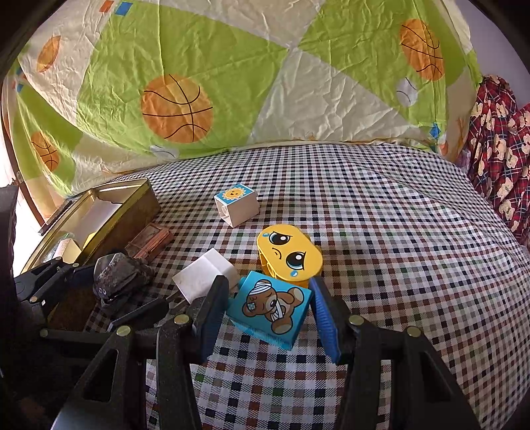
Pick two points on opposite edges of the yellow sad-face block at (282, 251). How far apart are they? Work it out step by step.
Actual size: about 5.3 cm
Edge pixels: (257, 243), (322, 264)
Apparent size = sqrt((322 - 257)^2 + (264 - 243)^2) = 68 px
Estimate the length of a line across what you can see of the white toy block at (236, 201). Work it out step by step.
Actual size: about 4.2 cm
Edge pixels: (230, 188), (246, 220)
Apparent size = sqrt((246 - 230)^2 + (220 - 188)^2) = 36 px
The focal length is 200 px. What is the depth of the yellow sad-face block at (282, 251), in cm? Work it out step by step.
Depth = focal length * actual size / apparent size = 200 * 5.3 / 68 = 15.6 cm
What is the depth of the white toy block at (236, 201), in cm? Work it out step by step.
Depth = focal length * actual size / apparent size = 200 * 4.2 / 36 = 23.3 cm
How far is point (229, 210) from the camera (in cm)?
21.3
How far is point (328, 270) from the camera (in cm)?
16.9
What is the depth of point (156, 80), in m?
0.28
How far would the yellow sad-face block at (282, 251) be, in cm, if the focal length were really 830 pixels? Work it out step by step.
Depth = focal length * actual size / apparent size = 830 * 5.3 / 68 = 64.7 cm
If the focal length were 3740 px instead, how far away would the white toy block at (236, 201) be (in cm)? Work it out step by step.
Depth = focal length * actual size / apparent size = 3740 * 4.2 / 36 = 436.3 cm
